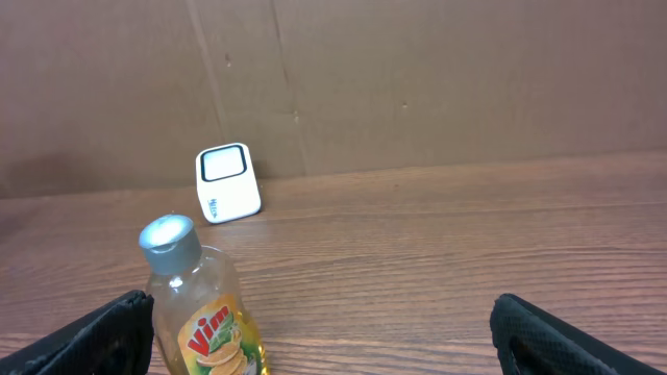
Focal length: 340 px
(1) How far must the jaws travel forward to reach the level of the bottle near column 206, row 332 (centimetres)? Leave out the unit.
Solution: 8.3
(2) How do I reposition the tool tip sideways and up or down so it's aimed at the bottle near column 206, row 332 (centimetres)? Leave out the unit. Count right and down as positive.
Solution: [-7.9, +10.2]
